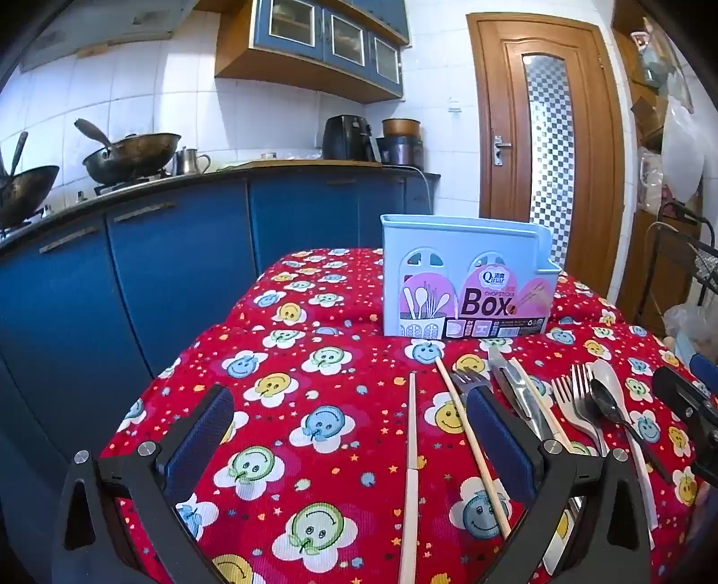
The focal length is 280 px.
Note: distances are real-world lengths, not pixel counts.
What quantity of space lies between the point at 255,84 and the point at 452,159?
1.161 metres

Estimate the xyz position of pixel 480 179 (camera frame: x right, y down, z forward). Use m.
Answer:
(0.725, -0.729, 1.338)

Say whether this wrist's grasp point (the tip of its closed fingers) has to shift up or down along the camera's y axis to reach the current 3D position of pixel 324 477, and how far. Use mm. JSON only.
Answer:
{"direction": "down", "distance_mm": 58}

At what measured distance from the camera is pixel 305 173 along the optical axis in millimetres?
776

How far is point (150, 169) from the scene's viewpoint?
0.578 metres

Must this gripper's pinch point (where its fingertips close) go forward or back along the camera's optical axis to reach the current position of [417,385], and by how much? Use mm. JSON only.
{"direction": "forward", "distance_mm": 69}

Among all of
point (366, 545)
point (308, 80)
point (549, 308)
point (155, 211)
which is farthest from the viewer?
point (308, 80)

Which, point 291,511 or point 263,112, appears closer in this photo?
point 291,511

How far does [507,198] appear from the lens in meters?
1.286

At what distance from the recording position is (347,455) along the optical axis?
14.5cm

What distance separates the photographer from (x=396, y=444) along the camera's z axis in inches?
5.93

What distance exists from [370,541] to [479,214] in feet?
5.405

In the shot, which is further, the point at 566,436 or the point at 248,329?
the point at 248,329

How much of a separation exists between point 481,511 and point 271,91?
5.144ft

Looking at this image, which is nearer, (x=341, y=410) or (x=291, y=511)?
(x=291, y=511)

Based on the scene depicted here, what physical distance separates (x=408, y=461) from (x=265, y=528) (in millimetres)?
85

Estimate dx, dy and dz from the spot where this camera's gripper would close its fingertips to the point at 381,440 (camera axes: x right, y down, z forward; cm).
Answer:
(1.7, 4.6, 2.4)

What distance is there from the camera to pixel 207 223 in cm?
58.5

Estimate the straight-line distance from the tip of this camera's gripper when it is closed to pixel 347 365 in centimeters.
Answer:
9.4

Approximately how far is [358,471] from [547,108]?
5.710ft

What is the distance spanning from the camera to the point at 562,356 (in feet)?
0.678

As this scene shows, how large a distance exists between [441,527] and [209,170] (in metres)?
1.276

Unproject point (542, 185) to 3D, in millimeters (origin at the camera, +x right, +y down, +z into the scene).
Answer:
(1025, -661, 1132)

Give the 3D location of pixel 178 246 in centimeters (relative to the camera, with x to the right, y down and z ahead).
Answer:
(-40.3, -14.1, 54.1)

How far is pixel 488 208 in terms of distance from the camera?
137.8 centimetres

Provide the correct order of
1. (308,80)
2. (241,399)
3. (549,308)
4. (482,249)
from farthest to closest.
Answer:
(308,80)
(549,308)
(482,249)
(241,399)

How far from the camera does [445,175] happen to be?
4.793ft
